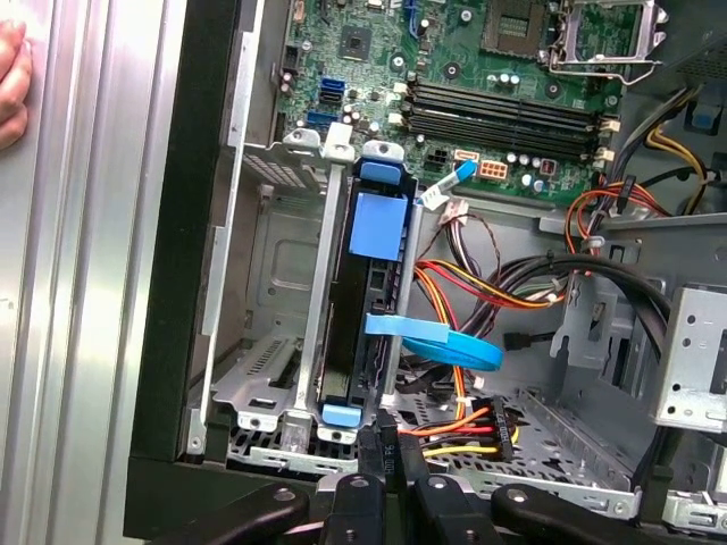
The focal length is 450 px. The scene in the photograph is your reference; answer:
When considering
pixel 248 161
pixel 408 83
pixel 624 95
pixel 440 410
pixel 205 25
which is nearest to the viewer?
pixel 205 25

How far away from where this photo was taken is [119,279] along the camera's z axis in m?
0.345

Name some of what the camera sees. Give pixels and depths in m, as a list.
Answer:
- disk (360, 305): 0.194 m
- blue ribbon (437, 341): 0.182 m

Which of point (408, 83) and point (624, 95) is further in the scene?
point (624, 95)

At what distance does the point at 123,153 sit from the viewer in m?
0.339

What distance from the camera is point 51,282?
1.125 ft

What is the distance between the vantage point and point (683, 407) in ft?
0.625

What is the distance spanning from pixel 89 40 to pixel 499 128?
31.0 centimetres

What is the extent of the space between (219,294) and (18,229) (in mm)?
264

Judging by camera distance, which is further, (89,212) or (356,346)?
(89,212)

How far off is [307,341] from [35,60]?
1.047ft

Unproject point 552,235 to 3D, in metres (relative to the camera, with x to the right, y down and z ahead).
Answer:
(0.144, -0.033, 0.341)

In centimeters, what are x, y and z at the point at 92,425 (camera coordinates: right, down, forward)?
(-12.3, 6.6, 20.1)

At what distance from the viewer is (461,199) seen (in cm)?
33.2

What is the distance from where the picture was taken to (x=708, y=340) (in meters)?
0.188

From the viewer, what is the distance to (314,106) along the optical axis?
31.8cm

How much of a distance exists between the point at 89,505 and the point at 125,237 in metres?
0.205

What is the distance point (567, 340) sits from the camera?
0.295 m
